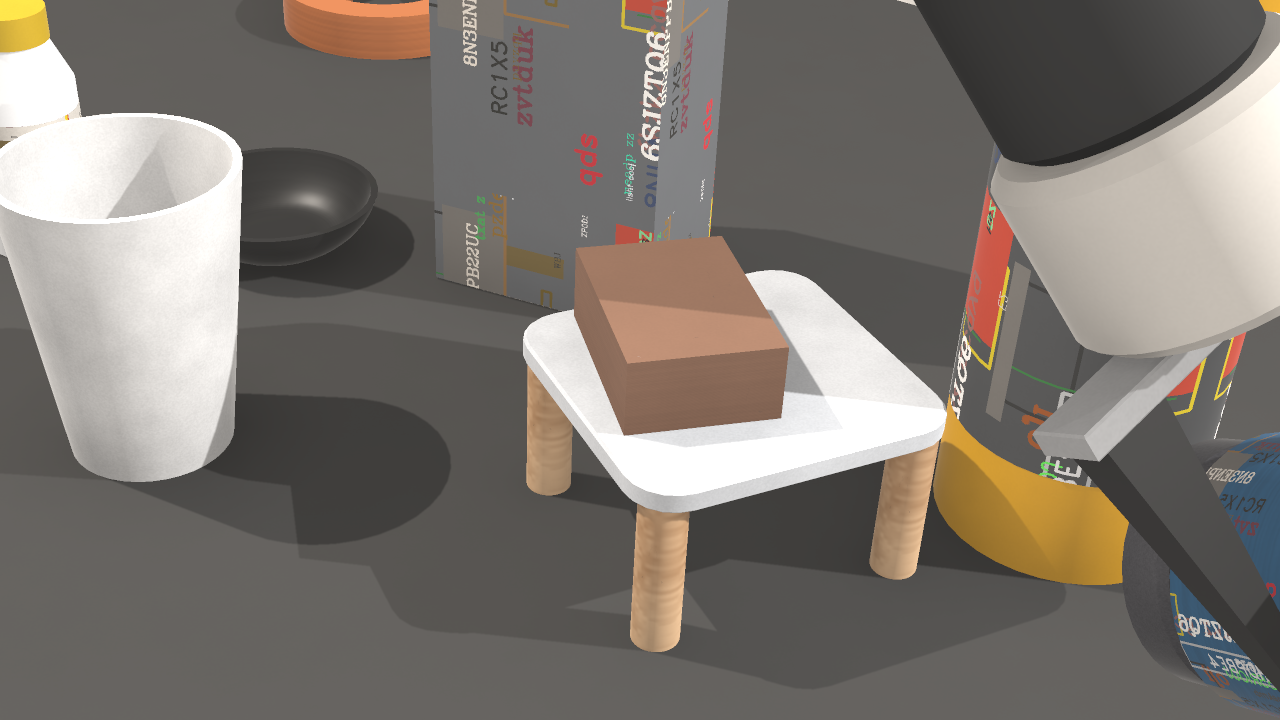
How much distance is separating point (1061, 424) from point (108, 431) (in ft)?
1.16

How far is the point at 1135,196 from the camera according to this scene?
0.28m

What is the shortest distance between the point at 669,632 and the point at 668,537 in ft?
0.12

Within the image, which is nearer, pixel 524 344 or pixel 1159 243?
pixel 1159 243

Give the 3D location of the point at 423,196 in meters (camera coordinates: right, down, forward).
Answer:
(-0.100, -0.075, 0.744)

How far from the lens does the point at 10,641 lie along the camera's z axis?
0.49 meters

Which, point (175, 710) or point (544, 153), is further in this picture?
point (544, 153)

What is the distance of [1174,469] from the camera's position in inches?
11.91

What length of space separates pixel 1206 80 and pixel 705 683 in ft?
0.88

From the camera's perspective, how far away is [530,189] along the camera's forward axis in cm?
64.0

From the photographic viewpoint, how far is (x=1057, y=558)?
20.86 inches

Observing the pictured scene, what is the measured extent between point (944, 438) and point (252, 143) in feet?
1.28

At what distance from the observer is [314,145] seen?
78.4 centimetres

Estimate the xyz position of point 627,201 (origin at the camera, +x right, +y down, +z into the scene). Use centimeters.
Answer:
(-0.5, -6.1, 62.4)

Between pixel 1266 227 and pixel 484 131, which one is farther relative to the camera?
pixel 484 131

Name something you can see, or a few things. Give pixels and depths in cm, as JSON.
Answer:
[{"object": "bowl", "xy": [300, 204], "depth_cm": 72.0}]

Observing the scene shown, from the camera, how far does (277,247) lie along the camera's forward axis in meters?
0.66

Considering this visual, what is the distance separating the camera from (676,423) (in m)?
0.49
